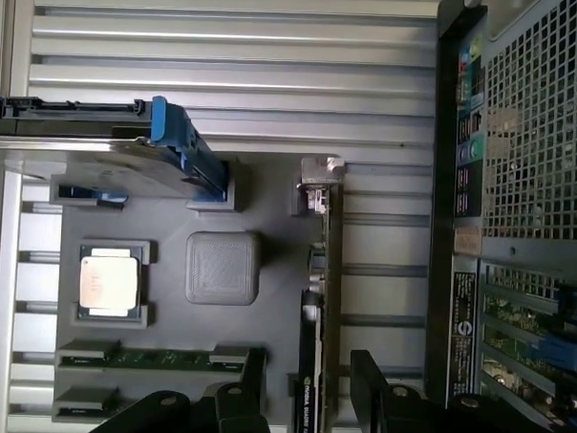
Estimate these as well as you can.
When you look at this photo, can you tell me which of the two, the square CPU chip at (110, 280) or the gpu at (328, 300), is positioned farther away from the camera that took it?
The square CPU chip
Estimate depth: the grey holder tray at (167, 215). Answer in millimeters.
282 mm
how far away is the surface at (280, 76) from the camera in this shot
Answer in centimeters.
29.6 cm
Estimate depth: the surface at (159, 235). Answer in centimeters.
28.2 cm
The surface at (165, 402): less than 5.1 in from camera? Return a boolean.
True
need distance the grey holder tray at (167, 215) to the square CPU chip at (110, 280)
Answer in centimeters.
6.1 cm
